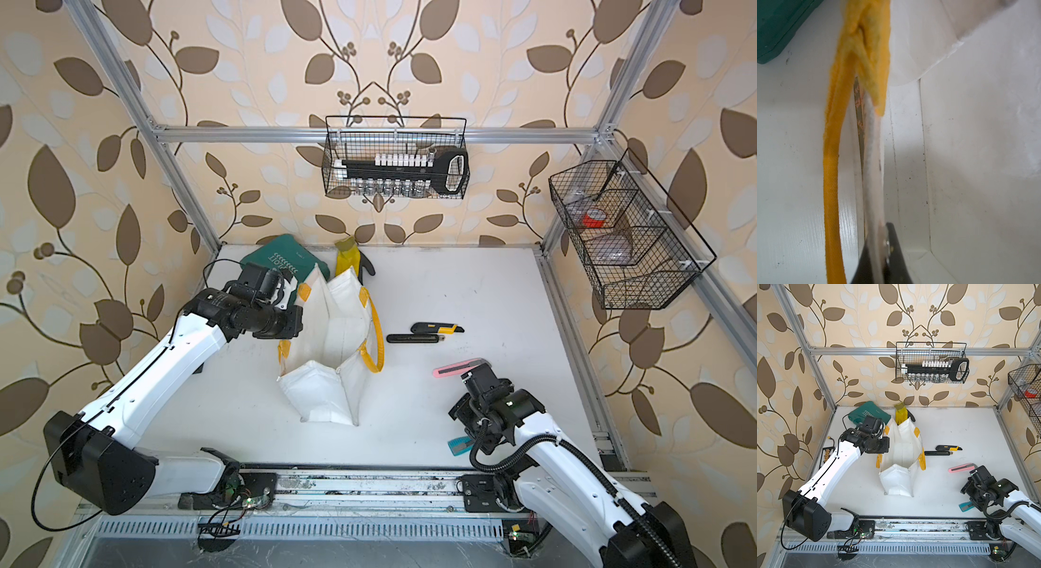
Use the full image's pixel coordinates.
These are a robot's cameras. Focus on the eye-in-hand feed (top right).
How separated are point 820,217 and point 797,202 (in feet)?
0.144

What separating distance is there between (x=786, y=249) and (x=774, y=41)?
0.292 m

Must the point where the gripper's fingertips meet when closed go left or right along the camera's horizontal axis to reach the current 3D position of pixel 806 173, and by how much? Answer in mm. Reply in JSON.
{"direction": "left", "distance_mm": 140}

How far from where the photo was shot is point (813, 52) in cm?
24.4

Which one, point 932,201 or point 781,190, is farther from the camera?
point 932,201

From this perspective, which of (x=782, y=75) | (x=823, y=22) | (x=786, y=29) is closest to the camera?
(x=786, y=29)

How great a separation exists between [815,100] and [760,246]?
22.8 cm

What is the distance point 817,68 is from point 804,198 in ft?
0.658

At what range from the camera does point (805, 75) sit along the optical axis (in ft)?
0.790

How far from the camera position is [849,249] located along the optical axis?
10.53 inches

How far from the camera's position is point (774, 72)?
22.5cm

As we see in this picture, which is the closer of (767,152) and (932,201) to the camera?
(767,152)

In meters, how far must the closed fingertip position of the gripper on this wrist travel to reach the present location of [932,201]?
0.223

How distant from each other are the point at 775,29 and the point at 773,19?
0.010 m

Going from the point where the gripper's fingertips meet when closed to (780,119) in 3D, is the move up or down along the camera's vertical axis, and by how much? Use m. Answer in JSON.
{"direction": "up", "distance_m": 0.083}

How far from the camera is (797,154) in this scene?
23.8cm

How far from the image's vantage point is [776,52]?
0.216 m

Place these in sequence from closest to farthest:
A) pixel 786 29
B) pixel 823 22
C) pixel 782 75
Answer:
1. pixel 786 29
2. pixel 782 75
3. pixel 823 22

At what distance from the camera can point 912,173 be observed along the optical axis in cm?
29.5

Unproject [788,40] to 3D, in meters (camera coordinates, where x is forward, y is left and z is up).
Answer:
(0.225, 0.170, 0.146)

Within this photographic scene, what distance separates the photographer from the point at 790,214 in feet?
0.771

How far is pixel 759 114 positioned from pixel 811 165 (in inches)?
4.15

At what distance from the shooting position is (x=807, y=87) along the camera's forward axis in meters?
0.242

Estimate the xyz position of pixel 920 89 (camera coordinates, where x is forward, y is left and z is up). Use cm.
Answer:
(29.1, -3.6, 8.8)

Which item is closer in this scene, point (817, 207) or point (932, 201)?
point (817, 207)

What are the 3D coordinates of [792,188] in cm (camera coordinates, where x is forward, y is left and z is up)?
(23.5, 17.1, -6.9)

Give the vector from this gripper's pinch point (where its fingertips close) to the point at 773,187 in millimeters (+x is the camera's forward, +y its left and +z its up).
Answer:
(131, 184, -15)
